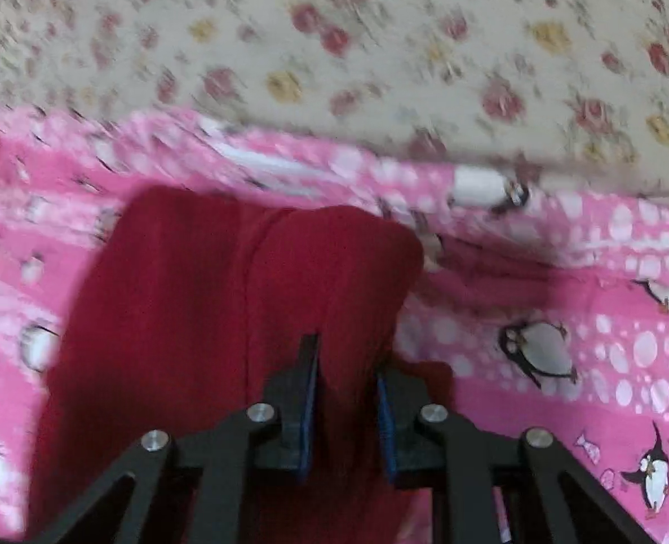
<question>Camera-to-spot at pixel column 534, row 361 range?</question>
<answer>About 0.170 m.</answer>
<question>Camera-to-spot at pixel column 129, row 0 range?</question>
<answer>About 0.205 m.</answer>
<question>Camera-to-spot at pixel column 417, row 350 range?</question>
<answer>About 0.184 m.</answer>
<question>Camera-to-spot at pixel column 82, row 155 range?</question>
<answer>About 0.272 m.</answer>
